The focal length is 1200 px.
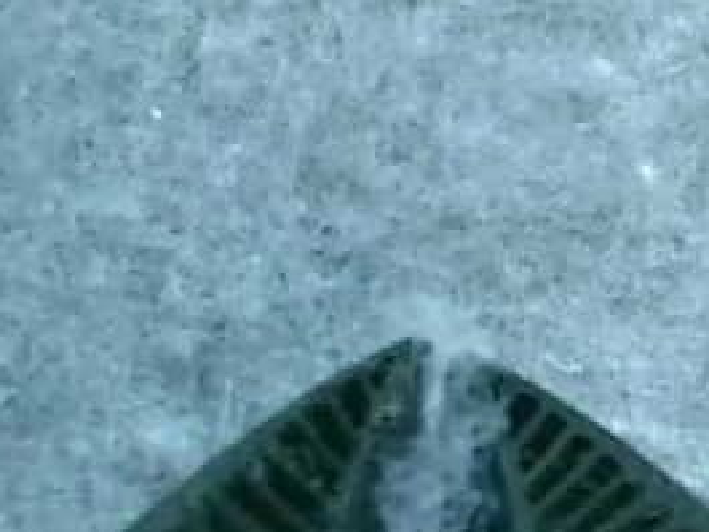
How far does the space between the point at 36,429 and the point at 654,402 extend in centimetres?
7.4

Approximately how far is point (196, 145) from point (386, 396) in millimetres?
50

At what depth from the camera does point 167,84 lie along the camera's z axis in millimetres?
155

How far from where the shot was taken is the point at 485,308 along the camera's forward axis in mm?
146

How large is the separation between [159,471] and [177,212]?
0.102ft

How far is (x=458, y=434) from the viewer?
12.2 centimetres

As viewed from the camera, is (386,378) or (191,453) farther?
(191,453)

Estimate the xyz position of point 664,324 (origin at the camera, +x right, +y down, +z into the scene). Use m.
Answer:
(0.037, 0.007, 0.143)

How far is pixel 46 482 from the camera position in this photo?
15.3 cm

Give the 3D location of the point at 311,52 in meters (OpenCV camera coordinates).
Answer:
(-0.005, -0.027, 0.152)

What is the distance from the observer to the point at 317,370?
0.149m

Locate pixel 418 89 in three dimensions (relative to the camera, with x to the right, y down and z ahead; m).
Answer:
(0.008, -0.022, 0.150)

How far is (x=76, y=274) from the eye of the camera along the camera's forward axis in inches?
6.08

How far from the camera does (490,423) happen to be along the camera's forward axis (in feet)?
0.392

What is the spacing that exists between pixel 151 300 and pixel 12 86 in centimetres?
3.3

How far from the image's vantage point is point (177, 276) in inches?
6.00

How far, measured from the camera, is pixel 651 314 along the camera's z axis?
0.144m

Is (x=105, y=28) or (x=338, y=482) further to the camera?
(x=105, y=28)

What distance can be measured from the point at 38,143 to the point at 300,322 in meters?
0.040

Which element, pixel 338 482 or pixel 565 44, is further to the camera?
pixel 565 44

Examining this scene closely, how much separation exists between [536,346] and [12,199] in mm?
67
